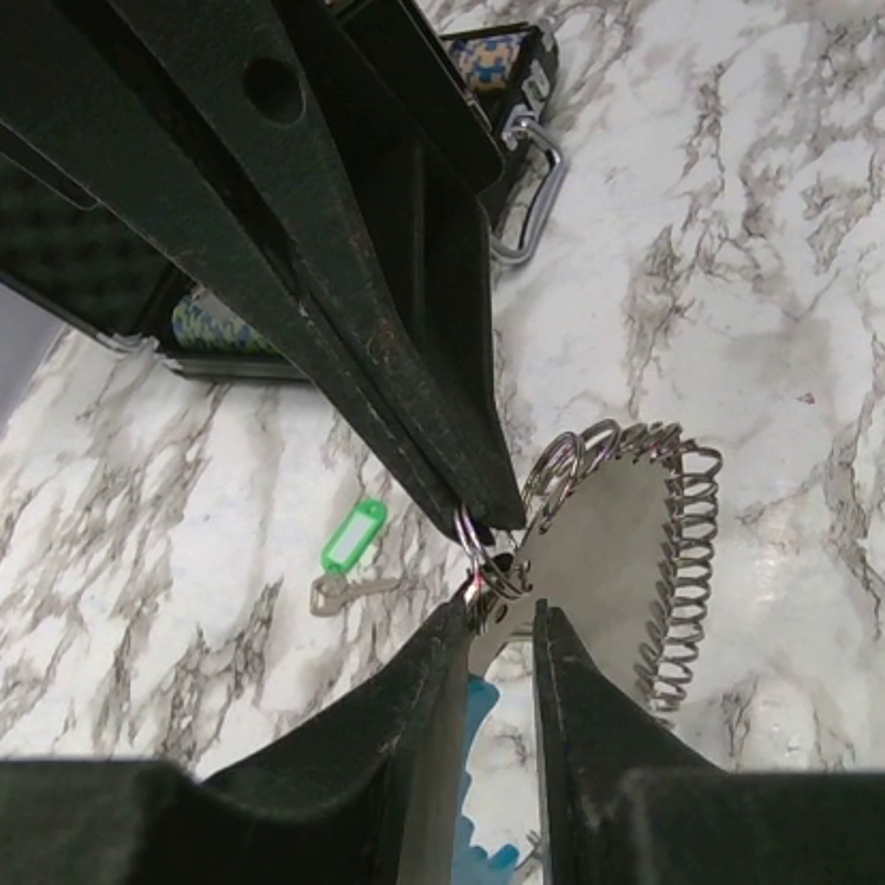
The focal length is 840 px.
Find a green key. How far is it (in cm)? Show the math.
Position in the image: (366, 518)
Edges: (327, 572), (379, 502)
Apparent size = √((379 − 327)² + (572 − 502)²) = 87 px
Real size ≈ 4.9 cm
Depth = focal length × real size / apparent size = 840 × 4.9 / 87 = 47.3 cm
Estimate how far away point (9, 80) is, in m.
0.120
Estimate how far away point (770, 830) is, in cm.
3.3
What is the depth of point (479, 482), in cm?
14.8
